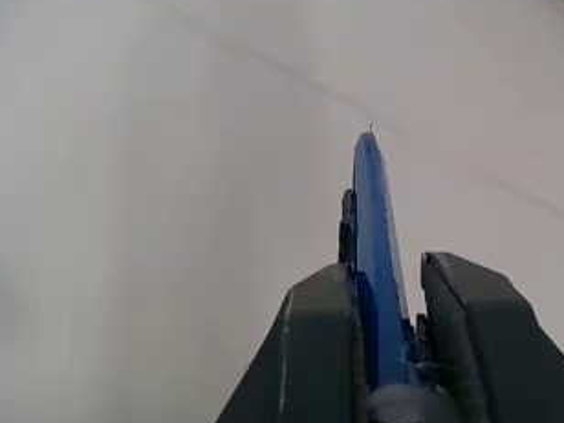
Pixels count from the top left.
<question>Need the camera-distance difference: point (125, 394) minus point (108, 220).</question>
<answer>My estimate is -5.8 centimeters.</answer>
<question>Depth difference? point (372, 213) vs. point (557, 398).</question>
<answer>About 3.9 centimeters.</answer>
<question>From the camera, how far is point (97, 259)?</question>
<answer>Depth: 35.4 centimeters.</answer>
